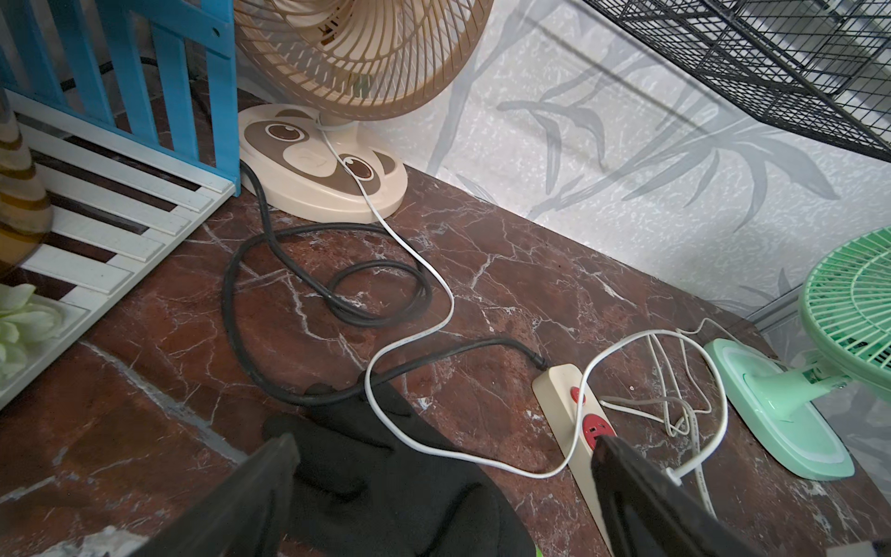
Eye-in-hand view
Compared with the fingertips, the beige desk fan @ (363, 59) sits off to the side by 7.1 centimeters to the left.
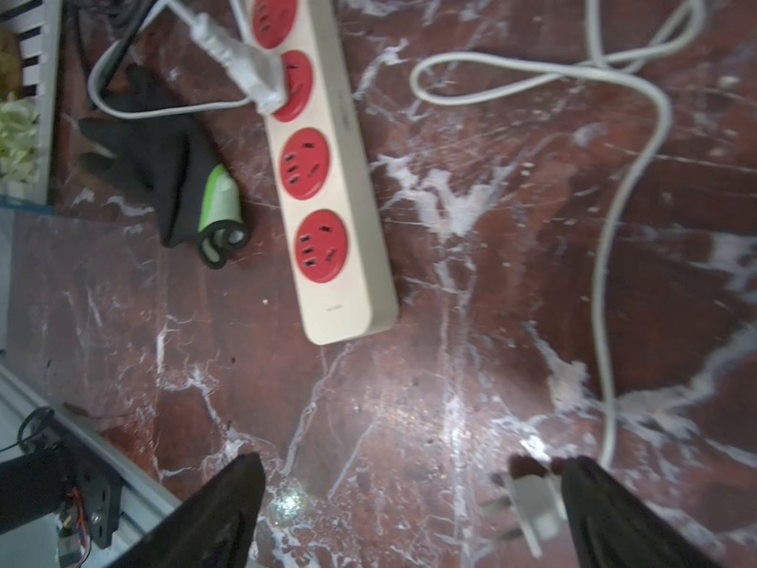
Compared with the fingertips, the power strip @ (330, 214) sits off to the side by 4.3 centimeters to the left.
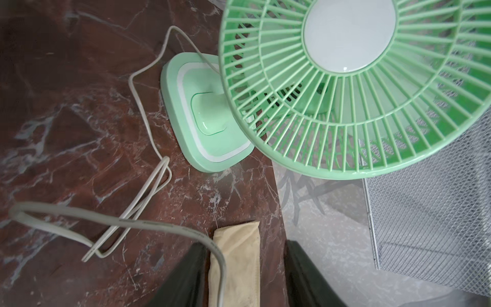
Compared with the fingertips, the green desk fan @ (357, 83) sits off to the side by 8.6 centimeters to the right.
